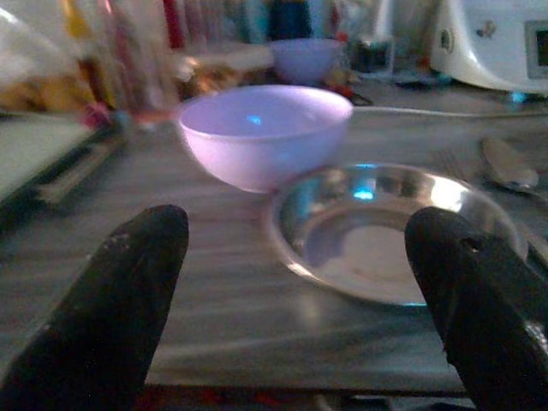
Where along the depth axis is point (282, 323), counting from the camera (m)? A rough figure will do.
0.18 m
How far away does point (450, 336) sit from the point where this was shot (m)? A rough figure will do.
0.08 m
Give an estimate of the distance between point (466, 350) and point (163, 163). (in m) A rough figure will do.
0.34 m
How far away does point (163, 163) sit from the point where this was shot (m)? A rough figure will do.
0.36 m
From the camera, how far is point (456, 156) (m)? A rough figure will do.
0.34 m
What depth does the camera see point (373, 188) at (m)? A rough figure will do.
0.25 m
Please report the distance between the lens and point (485, 340). (in m) A rough figure will do.
0.06 m
How much distance lies between point (450, 336) and point (456, 156), point to point (m)? A rough figure will do.
0.30 m
